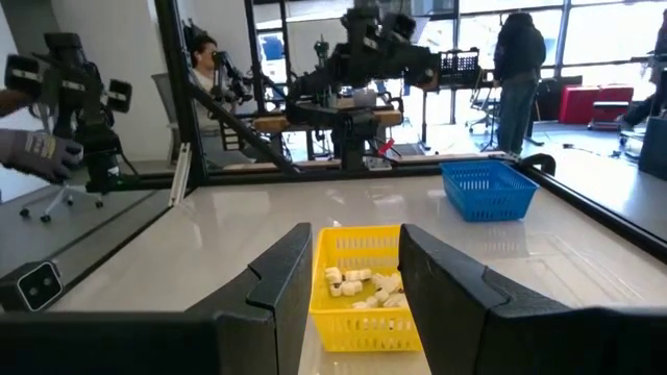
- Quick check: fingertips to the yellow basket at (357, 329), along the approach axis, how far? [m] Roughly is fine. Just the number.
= 0.14
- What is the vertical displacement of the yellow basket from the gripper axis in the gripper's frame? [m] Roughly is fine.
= down: 0.17
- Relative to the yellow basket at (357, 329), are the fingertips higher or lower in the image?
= higher
